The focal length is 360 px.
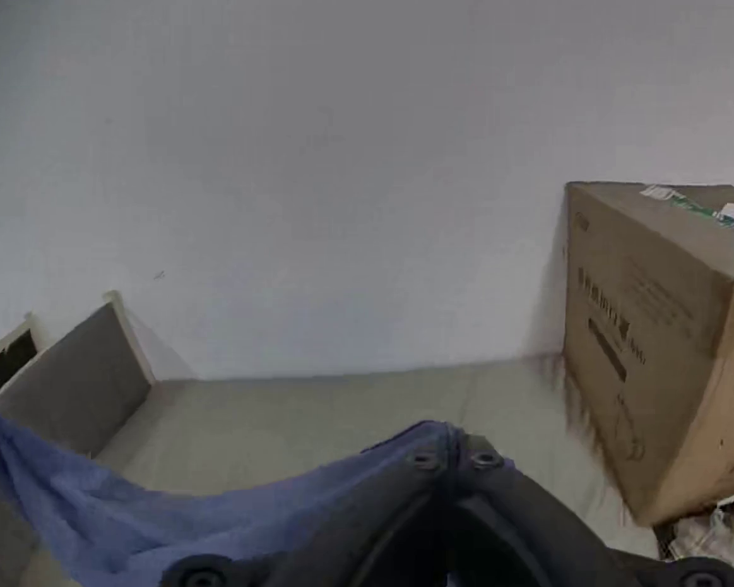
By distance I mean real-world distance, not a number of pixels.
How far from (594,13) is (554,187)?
0.460 metres

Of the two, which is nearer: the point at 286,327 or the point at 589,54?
the point at 589,54

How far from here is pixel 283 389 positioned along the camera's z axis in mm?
1091

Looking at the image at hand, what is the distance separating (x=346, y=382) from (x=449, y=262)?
18.24 inches

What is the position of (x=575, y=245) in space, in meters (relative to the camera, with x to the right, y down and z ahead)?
(0.500, -0.120, 0.760)

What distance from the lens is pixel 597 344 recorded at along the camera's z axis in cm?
65.3

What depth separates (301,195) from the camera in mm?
905

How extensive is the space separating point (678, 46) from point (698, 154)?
11.84 inches

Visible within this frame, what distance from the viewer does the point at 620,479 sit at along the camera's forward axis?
0.510m

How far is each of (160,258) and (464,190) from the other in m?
0.977

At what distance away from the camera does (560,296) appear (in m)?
0.866

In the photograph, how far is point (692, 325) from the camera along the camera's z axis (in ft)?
1.010

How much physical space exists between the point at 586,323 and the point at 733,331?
0.493 metres

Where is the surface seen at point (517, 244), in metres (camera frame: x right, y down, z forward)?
(0.375, -0.125, 0.836)

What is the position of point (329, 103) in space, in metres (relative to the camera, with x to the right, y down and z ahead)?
(-0.110, -0.450, 0.791)

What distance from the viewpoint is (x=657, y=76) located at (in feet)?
1.832

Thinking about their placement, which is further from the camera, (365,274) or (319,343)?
(319,343)

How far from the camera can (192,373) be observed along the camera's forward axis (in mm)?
1284

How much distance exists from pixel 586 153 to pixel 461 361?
67.4cm

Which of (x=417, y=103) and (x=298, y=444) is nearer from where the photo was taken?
(x=417, y=103)

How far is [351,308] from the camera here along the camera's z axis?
1013 millimetres
